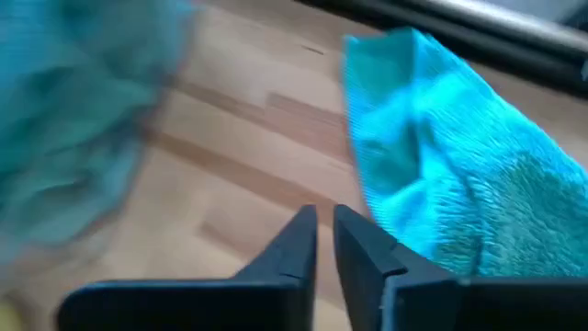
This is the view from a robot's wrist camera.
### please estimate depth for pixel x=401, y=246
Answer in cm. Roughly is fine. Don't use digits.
seven centimetres

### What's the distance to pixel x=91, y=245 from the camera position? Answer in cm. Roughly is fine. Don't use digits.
twenty-one centimetres

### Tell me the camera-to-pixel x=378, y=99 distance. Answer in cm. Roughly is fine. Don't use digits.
twenty centimetres

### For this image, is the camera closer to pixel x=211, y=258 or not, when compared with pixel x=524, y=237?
no

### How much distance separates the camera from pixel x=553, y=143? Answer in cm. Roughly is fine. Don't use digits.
sixteen centimetres

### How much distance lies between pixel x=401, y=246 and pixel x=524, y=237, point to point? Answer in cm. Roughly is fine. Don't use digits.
twelve centimetres

